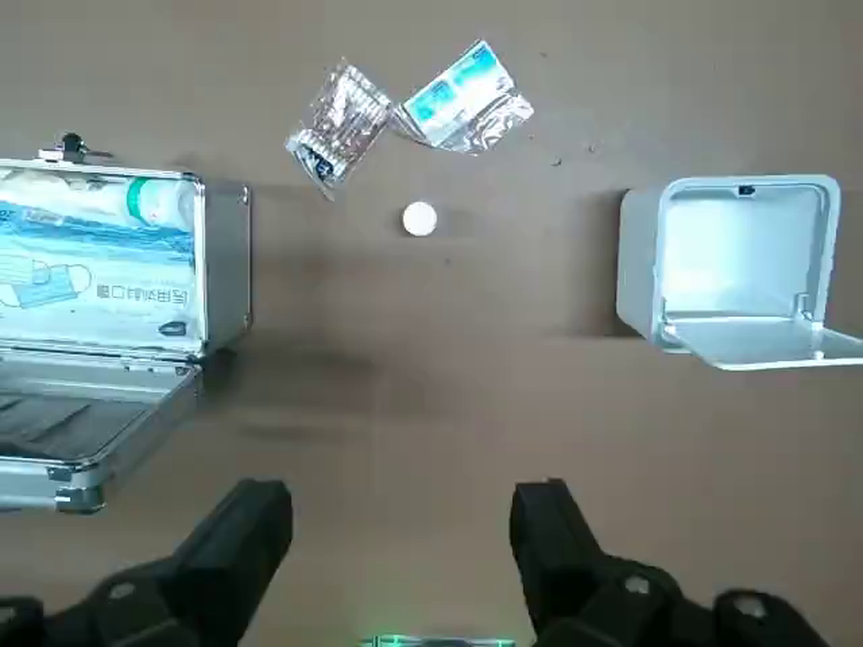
The true width of the small white medicine bottle at 420,220 is 4 cm.
The open silver medical kit at 101,270 and the small white medicine bottle at 420,220 differ in depth, and the closer of them is the open silver medical kit.
From the lens, the white waste bin at 735,283 is about 54 cm away.
The distance between the lens and the blue-and-white glove packet at 465,101 is 52 cm.
